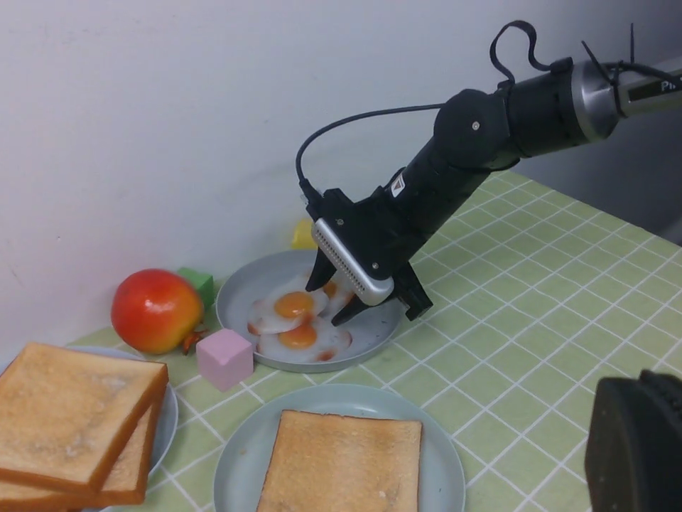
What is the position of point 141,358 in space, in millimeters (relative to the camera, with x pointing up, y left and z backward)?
(-90, 174, -579)

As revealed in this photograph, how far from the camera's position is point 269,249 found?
29.70 inches

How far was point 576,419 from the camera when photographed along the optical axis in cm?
57.9

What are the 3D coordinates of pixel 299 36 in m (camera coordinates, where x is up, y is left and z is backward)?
(0.218, 0.041, -0.646)

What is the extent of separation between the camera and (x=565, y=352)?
66.0cm

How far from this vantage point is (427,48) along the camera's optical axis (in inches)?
30.54

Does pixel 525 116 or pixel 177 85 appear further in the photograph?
pixel 177 85

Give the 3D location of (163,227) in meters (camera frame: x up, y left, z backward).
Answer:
(0.028, 0.173, -0.644)

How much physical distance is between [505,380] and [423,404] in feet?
0.31

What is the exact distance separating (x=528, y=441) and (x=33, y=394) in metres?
0.41

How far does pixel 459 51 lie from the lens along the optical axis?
817 millimetres

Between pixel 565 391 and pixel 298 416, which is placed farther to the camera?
pixel 565 391

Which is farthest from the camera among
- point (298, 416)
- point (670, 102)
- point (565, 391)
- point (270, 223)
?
point (270, 223)

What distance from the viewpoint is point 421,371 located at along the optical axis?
0.63m

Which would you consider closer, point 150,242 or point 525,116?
point 525,116

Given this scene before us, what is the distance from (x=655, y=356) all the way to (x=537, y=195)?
14.79 inches

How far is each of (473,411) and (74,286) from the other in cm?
38.5

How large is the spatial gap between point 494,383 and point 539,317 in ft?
0.43

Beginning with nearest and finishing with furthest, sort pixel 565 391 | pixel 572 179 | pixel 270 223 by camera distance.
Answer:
pixel 565 391 → pixel 270 223 → pixel 572 179

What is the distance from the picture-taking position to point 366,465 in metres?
0.47

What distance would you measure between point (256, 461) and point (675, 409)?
46.5 cm

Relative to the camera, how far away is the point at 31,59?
50.0cm

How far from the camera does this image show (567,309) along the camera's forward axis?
72.3 cm
